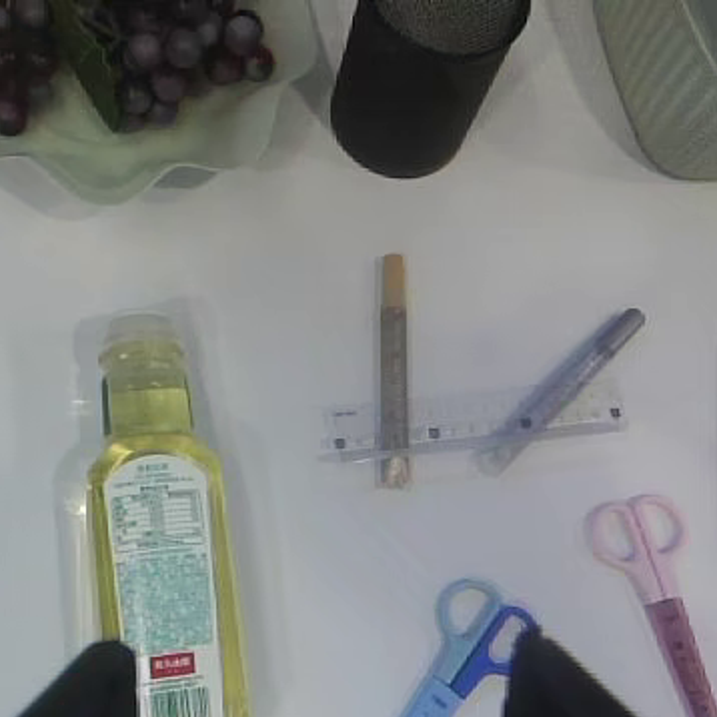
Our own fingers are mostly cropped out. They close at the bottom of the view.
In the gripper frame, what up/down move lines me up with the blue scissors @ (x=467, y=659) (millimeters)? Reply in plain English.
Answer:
In gripper coordinates, the vertical correction needed to align with the blue scissors @ (x=467, y=659) is 194 millimeters down.
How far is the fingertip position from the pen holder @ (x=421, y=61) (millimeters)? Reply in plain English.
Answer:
The pen holder @ (x=421, y=61) is located 411 millimeters from the end effector's fingertips.
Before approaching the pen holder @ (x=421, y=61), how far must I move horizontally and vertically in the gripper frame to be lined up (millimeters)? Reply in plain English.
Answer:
The sideways and vertical offset from the gripper's axis to the pen holder @ (x=421, y=61) is 50 millimeters right and 75 millimeters up.
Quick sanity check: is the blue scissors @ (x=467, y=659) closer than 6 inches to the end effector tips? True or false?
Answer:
false
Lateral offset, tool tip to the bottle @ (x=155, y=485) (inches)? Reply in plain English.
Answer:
The lateral offset of the bottle @ (x=155, y=485) from the gripper fingertips is 2.7 inches left.
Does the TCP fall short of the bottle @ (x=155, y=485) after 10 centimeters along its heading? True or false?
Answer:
true
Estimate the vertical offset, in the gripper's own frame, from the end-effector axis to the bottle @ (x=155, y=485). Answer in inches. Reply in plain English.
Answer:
The up/down offset of the bottle @ (x=155, y=485) from the tool axis, in the gripper frame, is 3.7 inches down.
